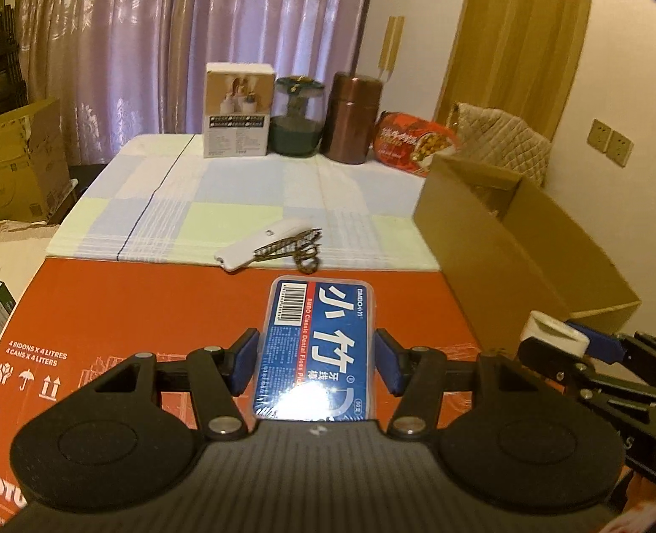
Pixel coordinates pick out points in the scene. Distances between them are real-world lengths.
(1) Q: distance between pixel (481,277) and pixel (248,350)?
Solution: Roughly 319 mm
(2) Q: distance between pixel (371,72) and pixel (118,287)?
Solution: Roughly 1221 mm
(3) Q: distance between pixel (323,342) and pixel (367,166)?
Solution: Roughly 609 mm
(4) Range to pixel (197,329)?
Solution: Roughly 305 mm
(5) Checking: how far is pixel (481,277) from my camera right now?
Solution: Roughly 352 mm
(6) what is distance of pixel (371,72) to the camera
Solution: Roughly 1110 mm
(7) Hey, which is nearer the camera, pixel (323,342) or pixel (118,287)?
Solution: Pixel (323,342)
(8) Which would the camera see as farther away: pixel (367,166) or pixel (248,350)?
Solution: Pixel (367,166)
